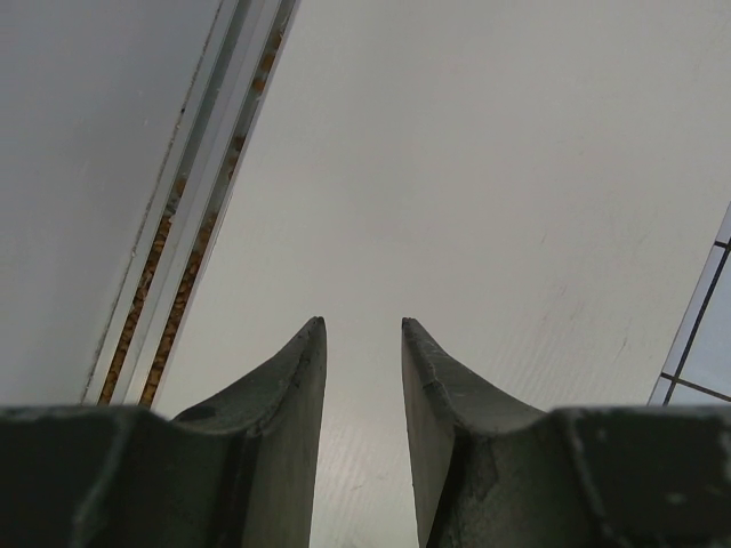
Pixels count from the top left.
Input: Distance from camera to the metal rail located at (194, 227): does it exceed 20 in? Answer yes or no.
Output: no
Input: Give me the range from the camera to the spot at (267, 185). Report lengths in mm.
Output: about 260 mm
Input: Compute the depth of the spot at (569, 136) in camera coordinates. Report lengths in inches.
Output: about 10.0 in
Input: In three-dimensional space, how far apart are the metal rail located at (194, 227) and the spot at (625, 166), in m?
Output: about 0.263 m
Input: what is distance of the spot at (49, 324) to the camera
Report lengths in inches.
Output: about 10.1 in
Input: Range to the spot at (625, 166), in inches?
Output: about 10.0 in
